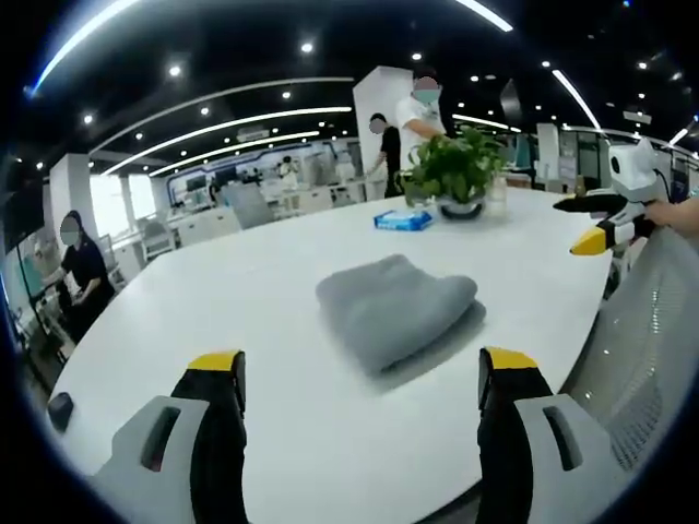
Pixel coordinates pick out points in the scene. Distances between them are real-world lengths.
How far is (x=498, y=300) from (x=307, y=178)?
3.438m

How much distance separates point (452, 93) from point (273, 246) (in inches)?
195.67

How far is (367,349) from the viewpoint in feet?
0.715

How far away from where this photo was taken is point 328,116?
4.561 metres

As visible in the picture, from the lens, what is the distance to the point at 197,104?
263.8 centimetres

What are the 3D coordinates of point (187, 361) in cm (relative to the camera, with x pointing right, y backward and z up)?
(-24.1, -23.3, -15.2)

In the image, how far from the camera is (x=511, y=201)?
95.0 centimetres

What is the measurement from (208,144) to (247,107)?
4.635ft

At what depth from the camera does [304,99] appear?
149.85 inches

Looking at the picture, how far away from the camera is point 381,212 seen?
0.961 meters

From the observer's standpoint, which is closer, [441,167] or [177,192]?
[441,167]

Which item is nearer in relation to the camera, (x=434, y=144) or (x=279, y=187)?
(x=434, y=144)

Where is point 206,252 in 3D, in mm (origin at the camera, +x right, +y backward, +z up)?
(-586, -759, 5)

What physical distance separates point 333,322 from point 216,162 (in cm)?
543.6

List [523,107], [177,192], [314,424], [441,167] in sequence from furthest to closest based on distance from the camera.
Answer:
[177,192], [523,107], [441,167], [314,424]

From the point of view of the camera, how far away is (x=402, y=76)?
2936mm

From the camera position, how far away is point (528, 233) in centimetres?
52.7

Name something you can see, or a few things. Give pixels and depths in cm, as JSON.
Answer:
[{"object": "white table", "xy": [329, 437], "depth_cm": 15.0}, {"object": "grey towel", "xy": [395, 308], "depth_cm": 26.7}, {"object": "potted plant", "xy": [452, 173], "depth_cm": 62.5}]
